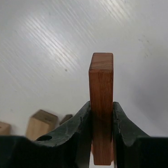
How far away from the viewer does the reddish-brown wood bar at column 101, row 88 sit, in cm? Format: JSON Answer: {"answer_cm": 12}
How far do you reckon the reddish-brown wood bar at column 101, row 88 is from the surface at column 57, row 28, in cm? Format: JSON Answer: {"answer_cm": 16}
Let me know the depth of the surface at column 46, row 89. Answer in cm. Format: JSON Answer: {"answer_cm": 27}
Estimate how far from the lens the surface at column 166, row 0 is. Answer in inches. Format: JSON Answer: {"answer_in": 8}
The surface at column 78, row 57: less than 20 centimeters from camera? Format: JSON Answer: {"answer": false}
